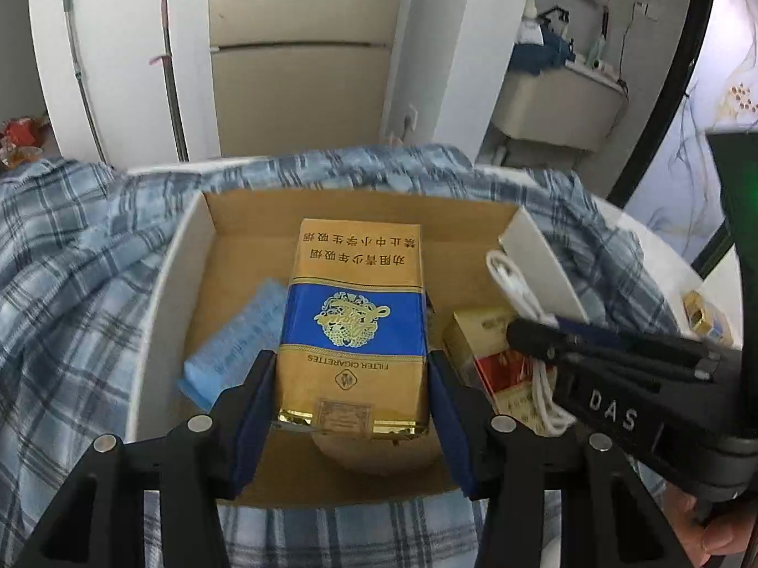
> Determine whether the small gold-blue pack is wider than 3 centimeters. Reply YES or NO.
YES.
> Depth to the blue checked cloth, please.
I'd estimate 21.9 centimeters.
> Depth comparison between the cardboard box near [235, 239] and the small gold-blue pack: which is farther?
The cardboard box is the farther one.
